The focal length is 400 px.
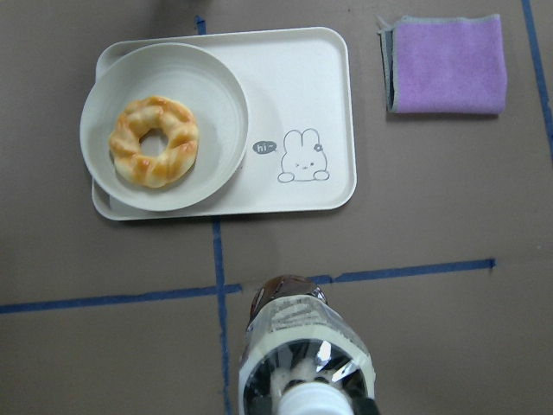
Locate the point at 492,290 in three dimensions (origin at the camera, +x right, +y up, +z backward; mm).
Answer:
(236, -92, -438)

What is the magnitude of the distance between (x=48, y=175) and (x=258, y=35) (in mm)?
309

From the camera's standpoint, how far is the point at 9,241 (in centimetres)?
47.7

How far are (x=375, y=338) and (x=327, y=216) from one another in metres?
0.144

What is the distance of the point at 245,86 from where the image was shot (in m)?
0.487

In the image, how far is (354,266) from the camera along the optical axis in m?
0.450

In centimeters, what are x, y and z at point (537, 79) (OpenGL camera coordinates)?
(30.7, 15.0, -47.0)

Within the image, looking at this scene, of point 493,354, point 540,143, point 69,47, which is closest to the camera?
point 493,354

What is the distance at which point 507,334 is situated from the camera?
43.0 cm

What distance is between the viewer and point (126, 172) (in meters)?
0.450

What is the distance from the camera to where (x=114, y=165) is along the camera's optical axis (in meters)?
0.471

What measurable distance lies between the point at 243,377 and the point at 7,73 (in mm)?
526

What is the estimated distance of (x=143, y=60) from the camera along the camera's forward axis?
0.479 meters

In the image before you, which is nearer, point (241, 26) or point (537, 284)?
point (537, 284)

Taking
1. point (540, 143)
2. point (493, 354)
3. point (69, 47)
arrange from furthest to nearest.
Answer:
point (69, 47) → point (540, 143) → point (493, 354)

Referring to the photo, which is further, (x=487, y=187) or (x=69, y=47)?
(x=69, y=47)

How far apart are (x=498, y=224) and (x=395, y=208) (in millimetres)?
115

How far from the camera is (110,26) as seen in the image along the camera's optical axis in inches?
20.18

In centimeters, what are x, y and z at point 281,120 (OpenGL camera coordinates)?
(0.4, 10.3, -47.9)

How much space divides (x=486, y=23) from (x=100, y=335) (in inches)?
22.62

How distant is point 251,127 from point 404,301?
10.48 inches

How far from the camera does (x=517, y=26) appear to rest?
1.580ft

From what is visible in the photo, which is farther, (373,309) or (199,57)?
(199,57)
